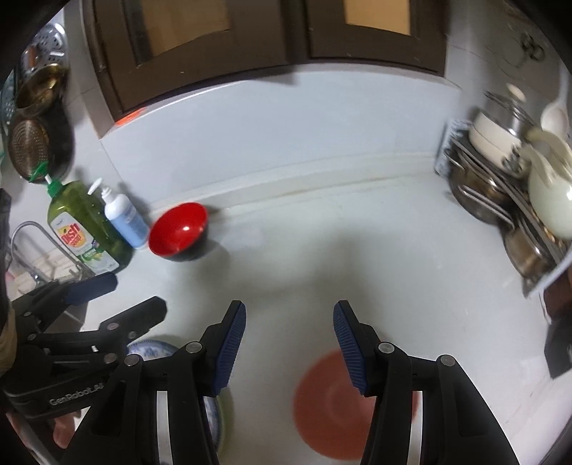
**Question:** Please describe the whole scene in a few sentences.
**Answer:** A gripper with black fingers reaches over a white kitchen counter. Bottles, a faucet and hanging kitchenware are on the left, while pots and a pale kettle sit on a rack to the right. Dark cabinets with lighter panels hang on the wall above.

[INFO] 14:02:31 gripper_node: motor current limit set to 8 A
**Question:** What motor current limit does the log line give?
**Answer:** 8 A

**Question:** Distance of the red bowl at pixel [179, 229] relative to the point at [200, 78]? In centimeters, please.
**Answer:** 27.3 cm.

**Question:** how far away is the point at [144, 311] from the plate at pixel [154, 349]
In centimeters, please.
**Answer:** 19.8 cm.

**Question:** How far do you reckon the pink bowl at pixel [329, 404] is from the point at [458, 249]? In centimeters, please.
**Answer:** 34.3 cm.

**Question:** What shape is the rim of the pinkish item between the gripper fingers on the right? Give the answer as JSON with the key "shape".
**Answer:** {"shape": "round"}

**Question:** The red bowl at pixel [179, 229] — depth? In centimeters, please.
**Answer:** 38.1 cm.

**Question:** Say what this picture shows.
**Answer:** It shows a kitchen counter with dishes, bottles and cookware, seen from above a black gripper.

